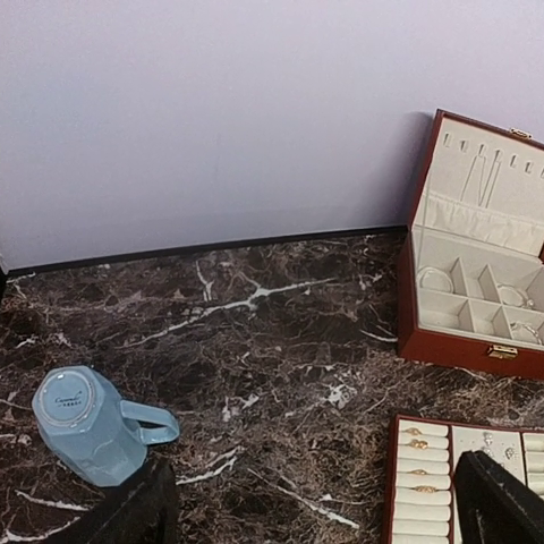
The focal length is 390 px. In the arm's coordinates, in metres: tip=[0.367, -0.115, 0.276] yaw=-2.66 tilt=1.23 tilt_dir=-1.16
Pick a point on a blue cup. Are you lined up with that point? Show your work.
Blue cup: at (84, 424)
Going straight down, the gripper lands: below the picture
Error right in the picture: about -0.140 m
Error up in the picture: about 0.063 m
Picture right, in the arm's axes = (cos(yaw), sin(yaw)) = (cos(-2.66), sin(-2.66)) = (-0.886, -0.463)
Picture up, in the arm's axes = (-sin(yaw), cos(yaw)) = (0.463, -0.886)
Move = error right * picture right + error up * picture up = -0.140 * (-0.886, -0.463) + 0.063 * (0.463, -0.886) = (0.153, 0.009) m
New position = tip + move = (0.367, -0.115) + (0.153, 0.009) = (0.520, -0.106) m
Distance to move = sqrt(0.153^2 + 0.009^2) = 0.153 m
Lined up (within 0.02 m)? 0.153 >= 0.02, so no
